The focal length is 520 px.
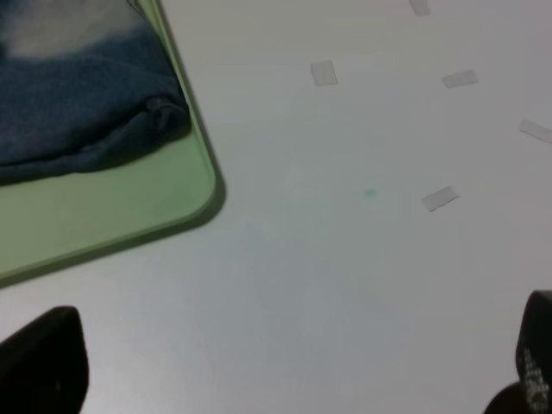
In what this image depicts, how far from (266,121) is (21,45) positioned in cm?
23.4

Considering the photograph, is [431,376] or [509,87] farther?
[509,87]

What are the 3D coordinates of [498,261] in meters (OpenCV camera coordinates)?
(0.154, 0.041, 0.365)

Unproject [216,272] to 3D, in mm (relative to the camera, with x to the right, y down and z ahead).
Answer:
(-43, 51, 380)

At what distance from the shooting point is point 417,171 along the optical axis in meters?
0.41

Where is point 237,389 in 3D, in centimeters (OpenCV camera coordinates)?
(-2.3, 11.7, 33.0)

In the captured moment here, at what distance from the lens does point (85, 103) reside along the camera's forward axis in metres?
0.43

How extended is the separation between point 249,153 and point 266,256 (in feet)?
0.31

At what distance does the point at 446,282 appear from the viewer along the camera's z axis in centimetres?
35.9

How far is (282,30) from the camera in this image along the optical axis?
1.643ft

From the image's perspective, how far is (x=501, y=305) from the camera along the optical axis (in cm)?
34.7

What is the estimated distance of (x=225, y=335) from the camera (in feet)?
1.16

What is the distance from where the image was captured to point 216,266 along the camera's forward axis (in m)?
0.38

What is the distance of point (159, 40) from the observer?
0.48 metres

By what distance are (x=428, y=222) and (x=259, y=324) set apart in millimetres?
144

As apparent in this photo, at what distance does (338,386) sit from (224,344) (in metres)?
0.08

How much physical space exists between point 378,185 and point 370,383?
0.498 ft

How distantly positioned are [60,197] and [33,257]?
51 mm

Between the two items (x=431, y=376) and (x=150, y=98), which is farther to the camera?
(x=150, y=98)

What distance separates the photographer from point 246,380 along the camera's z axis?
333 mm

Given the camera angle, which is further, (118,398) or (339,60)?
(339,60)
